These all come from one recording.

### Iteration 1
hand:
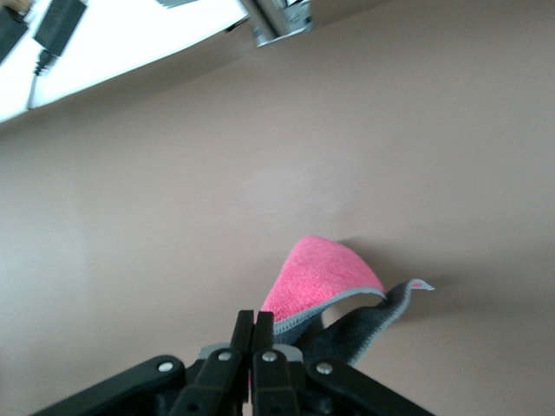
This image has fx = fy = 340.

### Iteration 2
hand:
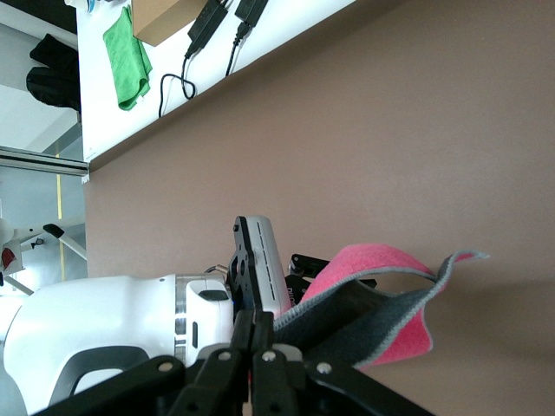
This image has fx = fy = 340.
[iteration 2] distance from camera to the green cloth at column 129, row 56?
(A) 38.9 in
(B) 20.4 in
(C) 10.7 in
(A) 38.9 in
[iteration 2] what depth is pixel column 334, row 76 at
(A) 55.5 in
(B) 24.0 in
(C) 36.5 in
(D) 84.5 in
(B) 24.0 in
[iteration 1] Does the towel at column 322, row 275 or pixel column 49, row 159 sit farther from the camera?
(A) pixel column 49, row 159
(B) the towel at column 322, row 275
(A) pixel column 49, row 159
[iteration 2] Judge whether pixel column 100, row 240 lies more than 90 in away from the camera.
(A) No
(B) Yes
(A) No
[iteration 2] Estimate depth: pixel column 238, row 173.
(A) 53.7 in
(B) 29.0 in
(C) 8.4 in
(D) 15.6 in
(B) 29.0 in
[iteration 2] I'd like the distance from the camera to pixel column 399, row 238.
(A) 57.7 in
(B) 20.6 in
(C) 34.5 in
(B) 20.6 in
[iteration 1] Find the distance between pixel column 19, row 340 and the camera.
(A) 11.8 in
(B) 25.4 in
(B) 25.4 in
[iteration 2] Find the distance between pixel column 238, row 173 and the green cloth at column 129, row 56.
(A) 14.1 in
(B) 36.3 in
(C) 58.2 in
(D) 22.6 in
(D) 22.6 in
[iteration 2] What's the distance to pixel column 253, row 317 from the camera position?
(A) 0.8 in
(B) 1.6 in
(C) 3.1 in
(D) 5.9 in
(D) 5.9 in
